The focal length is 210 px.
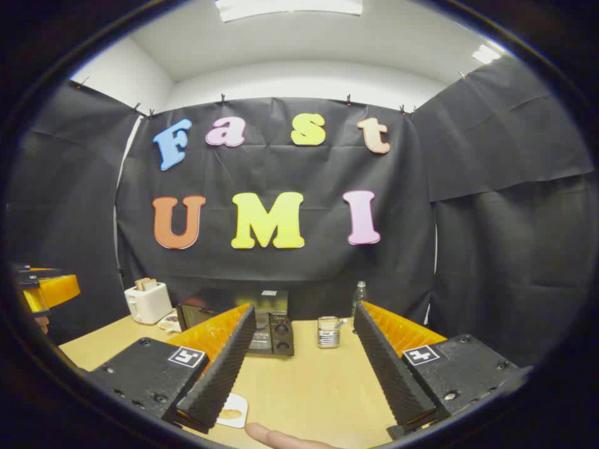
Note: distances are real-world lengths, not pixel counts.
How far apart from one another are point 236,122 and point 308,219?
775 millimetres

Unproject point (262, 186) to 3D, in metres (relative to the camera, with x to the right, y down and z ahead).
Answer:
(-0.187, -0.219, 0.979)

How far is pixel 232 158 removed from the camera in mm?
982

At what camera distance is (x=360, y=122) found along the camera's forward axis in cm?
105.3

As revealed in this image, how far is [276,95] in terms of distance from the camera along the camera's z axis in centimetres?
108.4

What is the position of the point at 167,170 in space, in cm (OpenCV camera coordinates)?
(-72.3, -33.9, 88.7)

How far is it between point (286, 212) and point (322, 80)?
1.221 m

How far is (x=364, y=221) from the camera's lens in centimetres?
94.6

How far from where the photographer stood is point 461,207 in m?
0.749

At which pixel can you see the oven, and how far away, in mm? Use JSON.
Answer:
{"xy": [269, 330], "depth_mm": 466}

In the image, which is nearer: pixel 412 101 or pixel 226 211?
pixel 226 211

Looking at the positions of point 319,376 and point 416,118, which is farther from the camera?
point 416,118

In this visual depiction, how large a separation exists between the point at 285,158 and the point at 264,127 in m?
0.269

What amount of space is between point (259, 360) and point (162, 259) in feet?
2.424

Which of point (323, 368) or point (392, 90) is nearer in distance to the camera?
point (323, 368)

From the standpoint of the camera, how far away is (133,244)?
77.4 centimetres

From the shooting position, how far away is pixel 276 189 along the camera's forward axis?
38.60 inches

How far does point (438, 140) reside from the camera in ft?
2.815

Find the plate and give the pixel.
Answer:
(233, 411)
